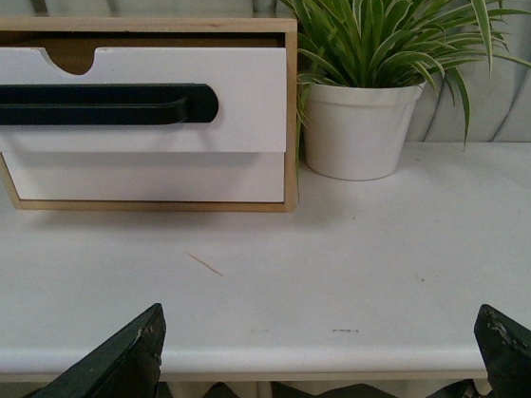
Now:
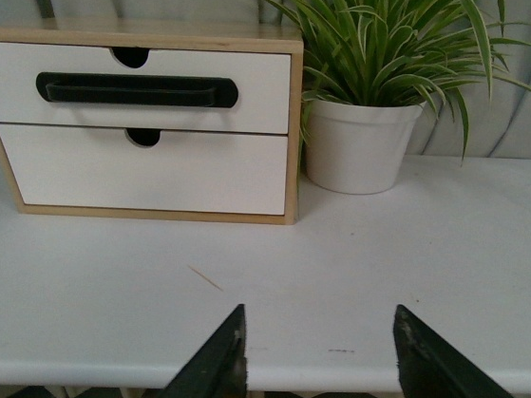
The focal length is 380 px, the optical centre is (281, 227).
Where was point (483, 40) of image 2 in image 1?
[483, 16]
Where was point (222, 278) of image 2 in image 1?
[222, 264]
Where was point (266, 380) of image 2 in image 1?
[267, 361]
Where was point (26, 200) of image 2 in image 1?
[21, 196]
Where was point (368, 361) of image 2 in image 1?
[373, 340]
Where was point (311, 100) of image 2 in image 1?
[307, 83]
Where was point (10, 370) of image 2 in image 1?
[5, 359]
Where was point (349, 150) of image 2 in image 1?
[348, 134]
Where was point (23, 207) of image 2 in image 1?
[19, 202]
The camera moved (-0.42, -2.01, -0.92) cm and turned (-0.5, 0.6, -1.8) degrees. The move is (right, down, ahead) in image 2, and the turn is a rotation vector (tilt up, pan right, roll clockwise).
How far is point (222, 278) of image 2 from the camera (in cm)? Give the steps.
In image 1: (222, 264)
Lens distortion: small
Without the rotation = (222, 264) rotated by (0.5, -0.6, 1.8) degrees = (217, 259)
Disparity in y = 259 - 278 = -19 px
Pixels from centre = 259 - 227 = 32 px
Depth = (focal length · move down - pixels from centre · move ahead) / disparity = (380 · (-2.01) - 32 · (-0.92)) / (-19) = (-763.8 - (-29.44)) / (-19) = -734.36 / (-19) = 38.7 cm
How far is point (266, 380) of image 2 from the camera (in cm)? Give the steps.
In image 1: (267, 361)
Lens distortion: small
Without the rotation = (267, 361) rotated by (0.5, -0.6, 1.8) degrees = (259, 357)
Disparity in y = 357 - 380 = -23 px
Pixels from centre = 357 - 227 = 130 px
Depth = (focal length · move down - pixels from centre · move ahead) / disparity = (380 · (-2.01) - 130 · (-0.92)) / (-23) = (-763.8 - (-119.6)) / (-23) = -644.2 / (-23) = 28.0 cm
